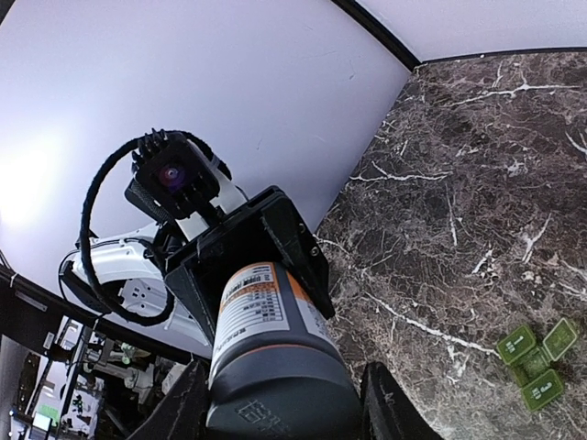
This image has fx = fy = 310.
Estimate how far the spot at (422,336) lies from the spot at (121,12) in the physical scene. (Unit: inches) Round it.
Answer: 33 inches
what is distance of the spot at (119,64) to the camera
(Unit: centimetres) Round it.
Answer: 56 centimetres
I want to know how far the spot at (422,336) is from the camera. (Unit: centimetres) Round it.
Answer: 37 centimetres
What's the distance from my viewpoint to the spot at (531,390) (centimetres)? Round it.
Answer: 20 centimetres
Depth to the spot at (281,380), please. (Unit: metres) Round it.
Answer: 0.08 metres
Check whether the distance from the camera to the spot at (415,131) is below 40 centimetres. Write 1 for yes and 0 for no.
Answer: 0
